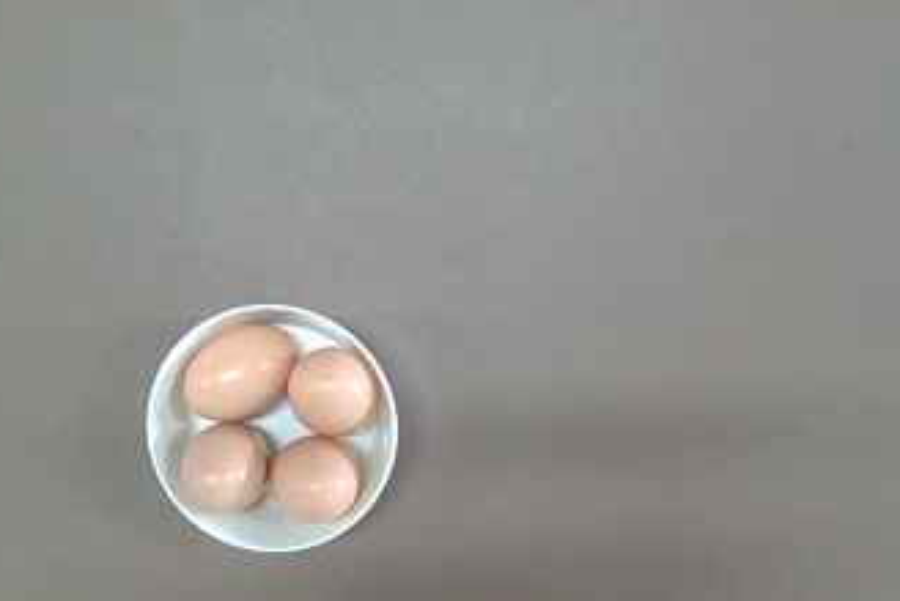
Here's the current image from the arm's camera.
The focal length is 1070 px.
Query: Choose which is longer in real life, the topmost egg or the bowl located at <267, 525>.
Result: The bowl
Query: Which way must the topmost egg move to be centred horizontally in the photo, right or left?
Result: Right
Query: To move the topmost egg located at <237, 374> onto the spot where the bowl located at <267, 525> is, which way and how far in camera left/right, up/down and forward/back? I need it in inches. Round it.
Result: Right: 0 inches, down: 3 inches and forward: 1 inch
